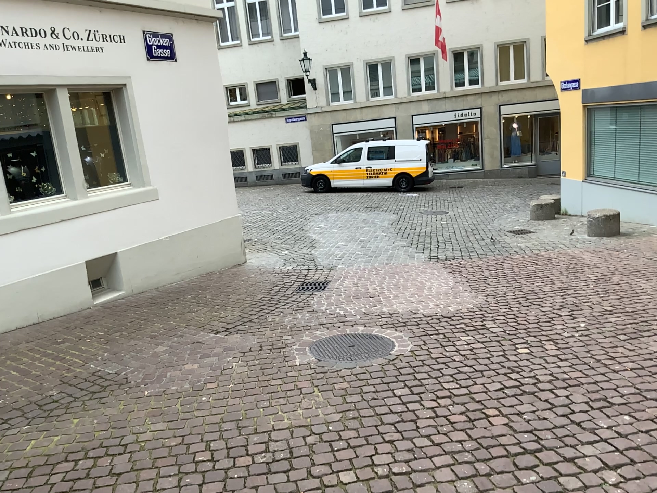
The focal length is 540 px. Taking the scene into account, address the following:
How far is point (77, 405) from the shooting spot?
12.3ft

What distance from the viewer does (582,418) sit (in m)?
2.99

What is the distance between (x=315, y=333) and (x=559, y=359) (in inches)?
79.7

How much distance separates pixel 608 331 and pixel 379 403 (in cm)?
218

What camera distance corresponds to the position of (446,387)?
3.55 metres

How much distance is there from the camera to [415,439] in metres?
2.92

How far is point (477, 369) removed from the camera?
381 cm

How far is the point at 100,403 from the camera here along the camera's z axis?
3752 millimetres

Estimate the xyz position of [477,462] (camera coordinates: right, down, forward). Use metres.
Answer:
(0.75, 1.05, 2.65)

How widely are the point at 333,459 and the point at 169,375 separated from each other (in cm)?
186

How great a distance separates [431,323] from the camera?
4.95 m

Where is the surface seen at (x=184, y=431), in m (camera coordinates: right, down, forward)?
(-0.82, 1.10, 3.23)

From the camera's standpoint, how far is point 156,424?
336cm

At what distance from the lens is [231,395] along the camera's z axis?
3.70 m

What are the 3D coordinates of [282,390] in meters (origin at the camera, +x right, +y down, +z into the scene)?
(-0.28, 0.98, 3.72)

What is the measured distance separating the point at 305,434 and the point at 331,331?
189 centimetres
